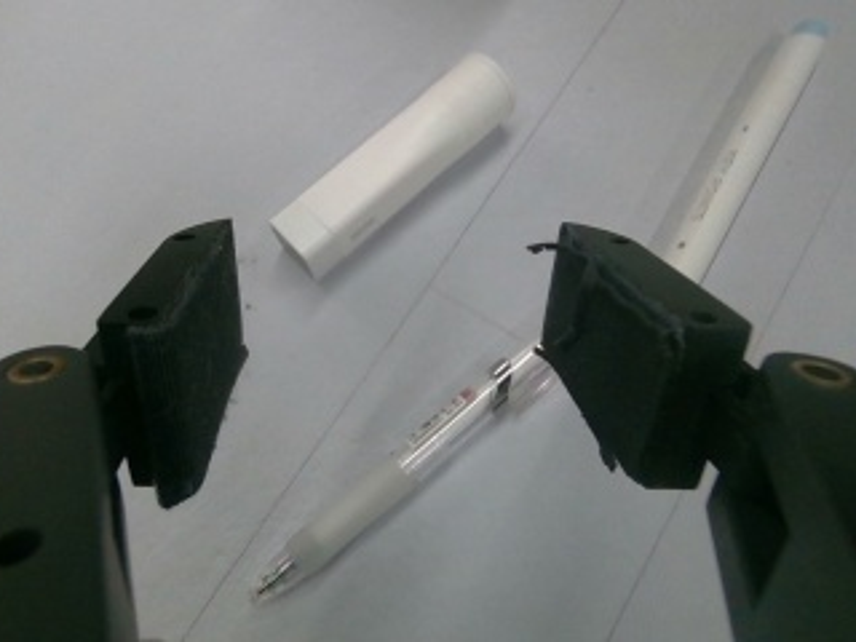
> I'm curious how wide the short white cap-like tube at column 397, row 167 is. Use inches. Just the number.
1
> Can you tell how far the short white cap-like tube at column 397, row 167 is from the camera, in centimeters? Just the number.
18
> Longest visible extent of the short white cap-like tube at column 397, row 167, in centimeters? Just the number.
9
